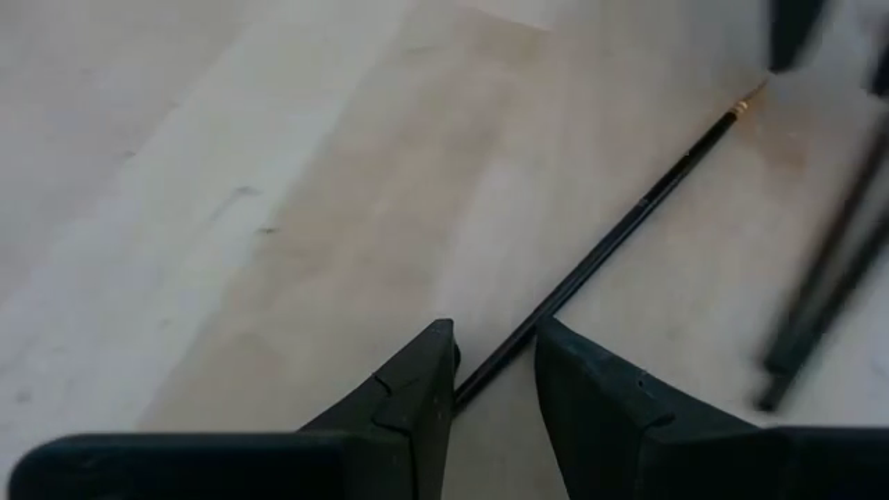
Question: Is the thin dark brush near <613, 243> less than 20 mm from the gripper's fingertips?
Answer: no

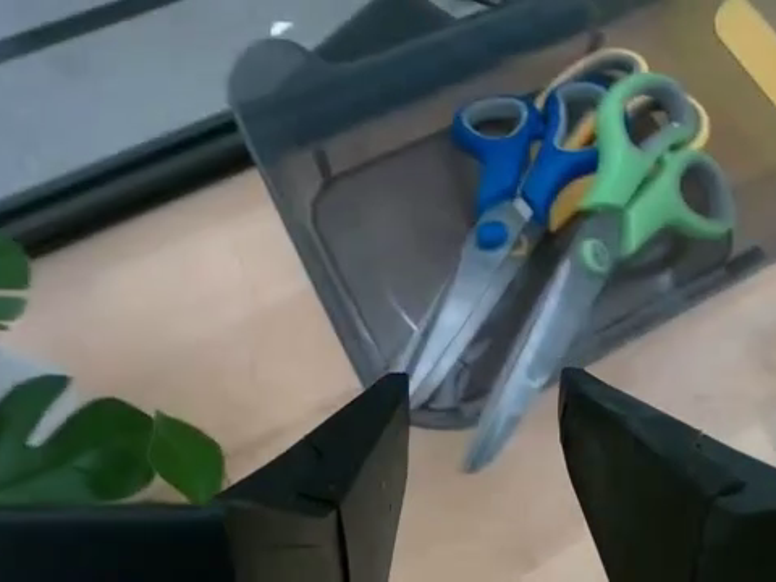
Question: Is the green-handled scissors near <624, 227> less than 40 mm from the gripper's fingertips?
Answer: no

